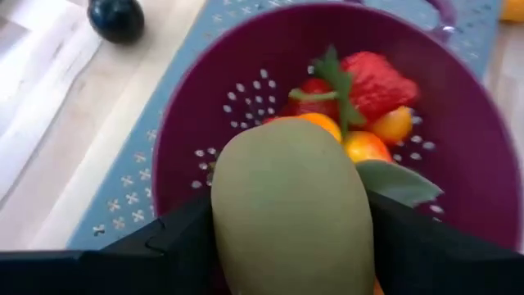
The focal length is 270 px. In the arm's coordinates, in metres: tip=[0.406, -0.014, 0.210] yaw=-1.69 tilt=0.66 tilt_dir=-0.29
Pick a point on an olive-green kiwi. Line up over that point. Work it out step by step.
Olive-green kiwi: pixel (286, 197)
Spot straight below the gripper: (288, 196)
Error right in the image ≈ -0.007 m
Error up in the image ≈ -0.005 m
Image right, in the arm's axes = (cos(yaw), sin(yaw)) = (cos(-1.69), sin(-1.69)) = (-0.119, -0.993)
Image up, in the arm's axes = (-sin(yaw), cos(yaw)) = (0.993, -0.119)
Move = error right × image right + error up × image up = -0.007 × (-0.119, -0.993) + (-0.005) × (0.993, -0.119) = (-0.004, 0.008) m
New position = tip + move = (0.406, -0.014) + (-0.004, 0.008) = (0.402, -0.006) m
Distance to move = √((-0.004)² + 0.008²) = 0.009 m
Lined up to begin with (within 0.02 m)? 0.009 < 0.02, so yes
